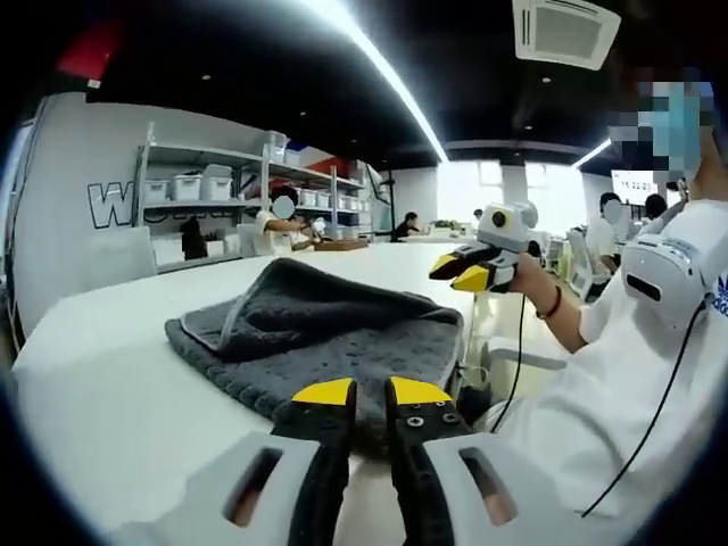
Question: Could you estimate how far the spot at 308,418 is from the camera (mm)? Just the number.
Answer: 73

Question: Which is more close to camera, the spot at 205,444 or the spot at 209,394?
Answer: spot at 205,444

Question: Of the spot at 393,386 and the spot at 173,311, which sits deeper in the scene?
Answer: spot at 173,311

Question: How much farther from the camera is the spot at 344,393 than the spot at 435,440 (mm)? Just the number.
Answer: 31

Question: Tell me the distance between the spot at 344,393 and the spot at 209,394. (Unit: mm) Just the number.
Answer: 136

Question: how far is it the spot at 308,418 to the spot at 173,311
(Unit: mm) Just the number.
Answer: 408

